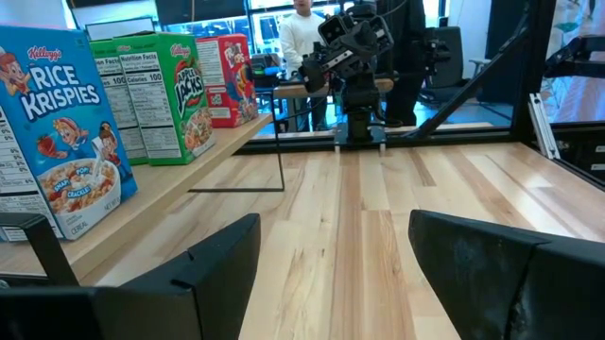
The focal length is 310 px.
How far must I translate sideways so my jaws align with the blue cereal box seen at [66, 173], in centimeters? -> left: 15.7 centimeters
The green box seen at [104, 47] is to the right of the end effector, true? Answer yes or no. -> no
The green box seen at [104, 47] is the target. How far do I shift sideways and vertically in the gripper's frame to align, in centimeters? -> left: 19.2 centimeters, then up: 6.9 centimeters
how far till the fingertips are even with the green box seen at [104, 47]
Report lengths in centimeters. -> 19.7 centimeters
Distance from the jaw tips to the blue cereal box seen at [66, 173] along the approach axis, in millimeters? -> 77 millimeters
